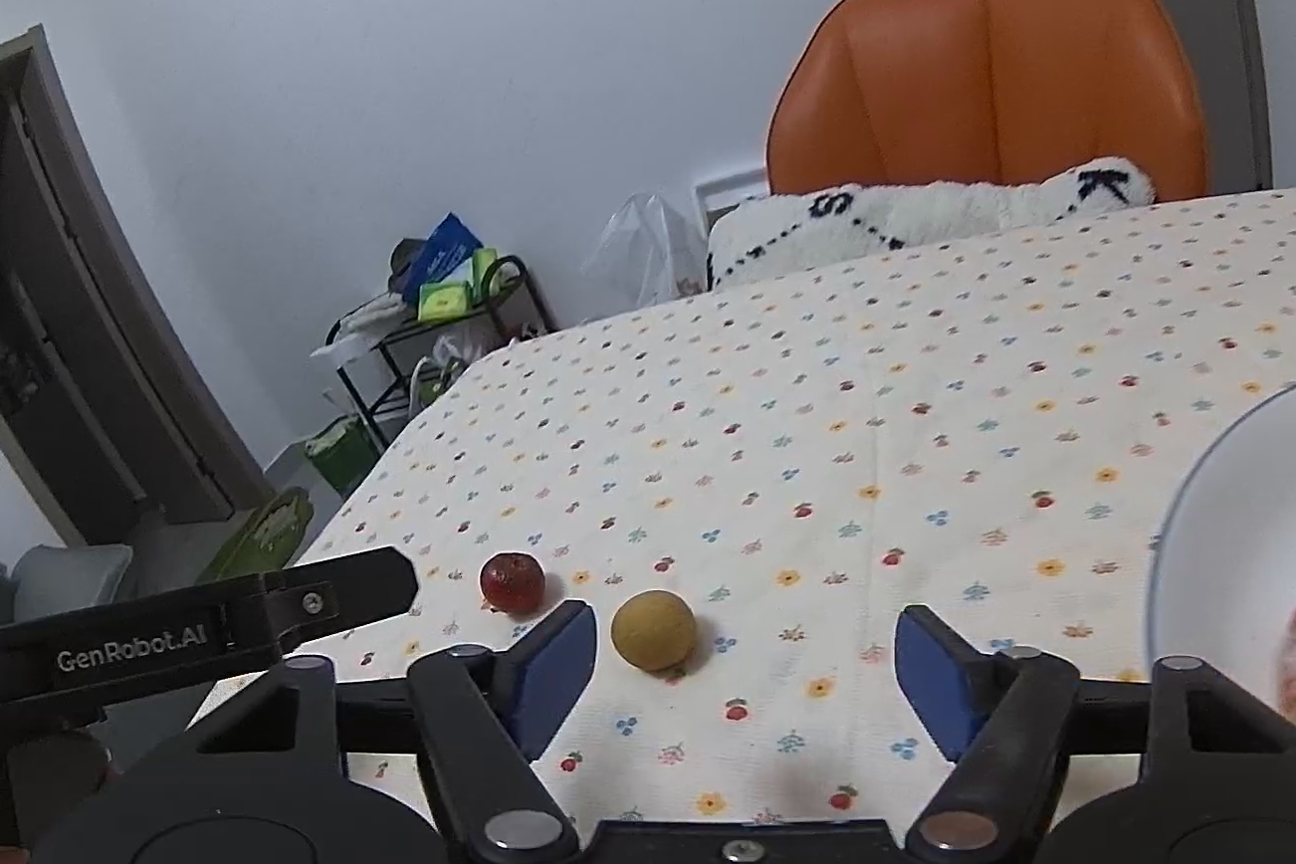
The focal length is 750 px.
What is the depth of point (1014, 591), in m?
0.214
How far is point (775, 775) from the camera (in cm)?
18.9
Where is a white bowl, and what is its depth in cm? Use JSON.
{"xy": [1220, 479], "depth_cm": 17.2}
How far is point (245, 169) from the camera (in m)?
1.803
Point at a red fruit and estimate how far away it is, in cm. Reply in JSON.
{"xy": [511, 583], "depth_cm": 27.1}
